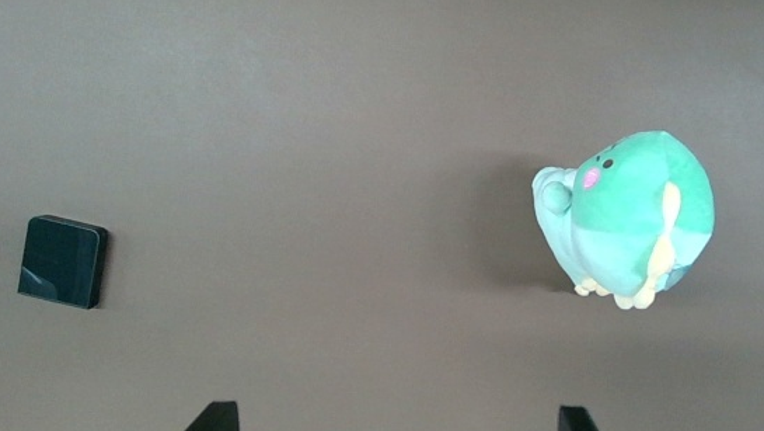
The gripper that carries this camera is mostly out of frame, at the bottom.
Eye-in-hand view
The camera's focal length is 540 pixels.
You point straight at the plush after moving 14.5 cm right and 3.5 cm up.
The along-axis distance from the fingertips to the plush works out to 22.7 cm.
